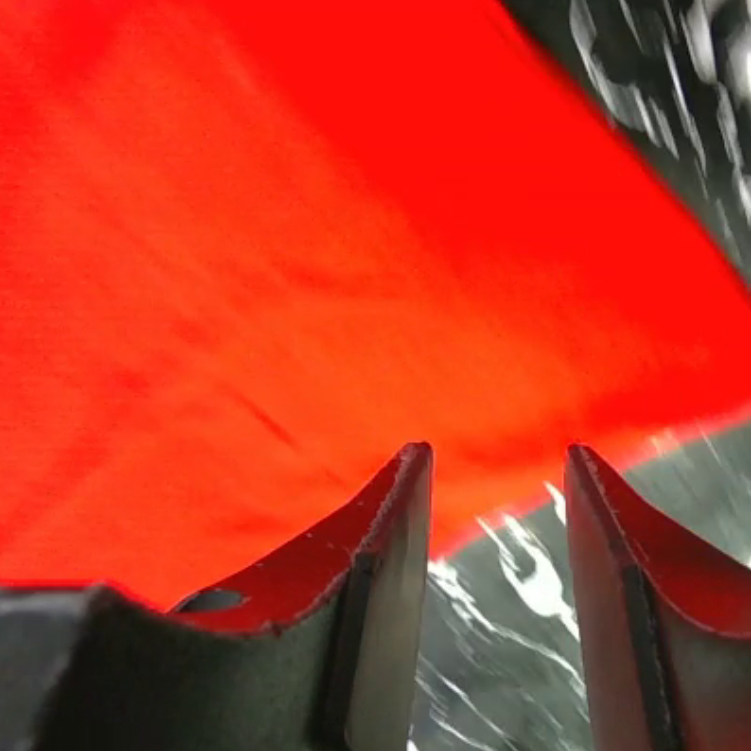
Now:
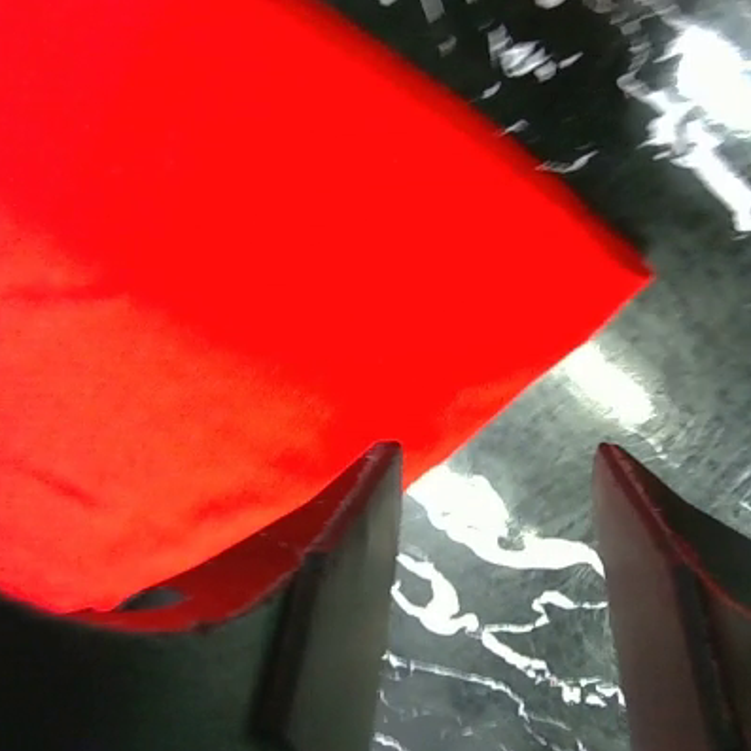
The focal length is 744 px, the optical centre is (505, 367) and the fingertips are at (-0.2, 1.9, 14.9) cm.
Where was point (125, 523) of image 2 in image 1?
[312, 468]
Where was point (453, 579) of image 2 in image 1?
[558, 567]
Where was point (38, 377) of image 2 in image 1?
[290, 341]
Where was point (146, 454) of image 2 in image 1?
[350, 419]
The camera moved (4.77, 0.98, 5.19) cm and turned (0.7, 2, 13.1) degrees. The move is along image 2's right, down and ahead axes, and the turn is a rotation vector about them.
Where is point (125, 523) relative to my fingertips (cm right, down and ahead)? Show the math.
Match in image 1: (312, 468)
Lens distortion: small
Corrected for the turn = (312, 468) rotated by (-0.7, -2, -13.1) degrees = (313, 523)
Disparity in x = 313 - 125 = 188 px
Pixels from centre = 313 - 505 = -192 px
Depth = (focal length * move right - pixels from centre * move ahead) / disparity = (744 * 4.77 - (-192) * 5.19) / 188 = (3548.88 - (-996.48)) / 188 = 4545.36 / 188 = 24.2 cm
Right of the camera = (x - centre x) * depth / focal length = (125 - 505) * 24.2 / 744 = -12.4 cm
Down from the camera = (y - centre y) * depth / focal length = (523 - 367) * 24.2 / 744 = 5.1 cm
From the fingertips = (right, down, depth) - fingertips = (-12.4, 5.1, 24.2) - (-0.2, 1.9, 14.9) = (-12.2, 3.2, 9.3) cm
Between the fingers? no
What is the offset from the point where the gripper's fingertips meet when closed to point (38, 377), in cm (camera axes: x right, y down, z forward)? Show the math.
Match in image 1: (290, 341)
Lens distortion: small
Corrected for the turn = (290, 341) rotated by (-0.7, -2, -13.1) degrees = (263, 403)
Disparity in x = 263 - 38 = 225 px
Pixels from centre = 263 - 505 = -242 px
Depth = (focal length * move right - pixels from centre * move ahead) / disparity = (744 * 4.77 - (-242) * 5.19) / 225 = (3548.88 - (-1255.98)) / 225 = 4804.86 / 225 = 21.4 cm
Right of the camera ≈ -13.6 cm
Down from the camera ≈ 0.3 cm
From the fingertips = (right, down, depth) - fingertips = (-13.6, 0.3, 21.4) - (-0.2, 1.9, 14.9) = (-13.4, -1.6, 6.5) cm
Between the fingers? no
